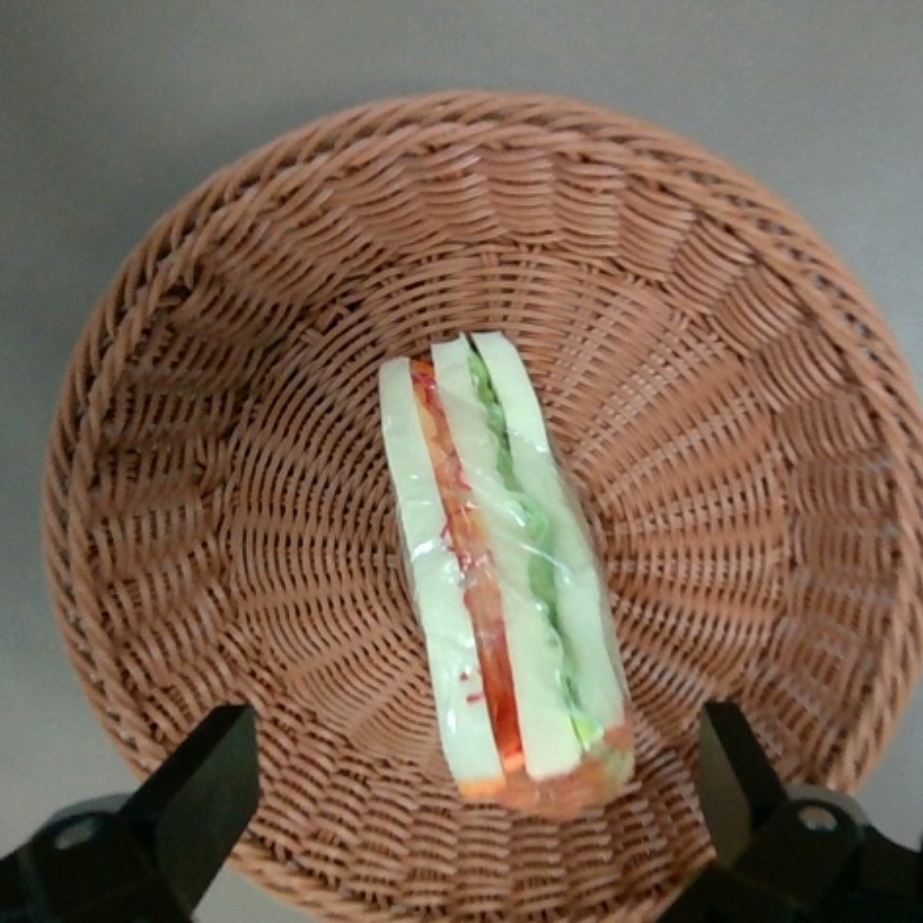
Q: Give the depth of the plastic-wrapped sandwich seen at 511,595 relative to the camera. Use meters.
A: Roughly 0.196 meters
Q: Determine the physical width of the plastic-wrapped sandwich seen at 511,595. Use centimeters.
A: Roughly 5.0 centimeters
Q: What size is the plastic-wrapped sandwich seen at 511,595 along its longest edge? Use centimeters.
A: Roughly 15.0 centimeters
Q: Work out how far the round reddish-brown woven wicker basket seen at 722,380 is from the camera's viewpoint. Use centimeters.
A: Roughly 27.1 centimeters
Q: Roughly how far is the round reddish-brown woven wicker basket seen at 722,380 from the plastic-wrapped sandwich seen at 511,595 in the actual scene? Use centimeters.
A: Roughly 12.0 centimeters
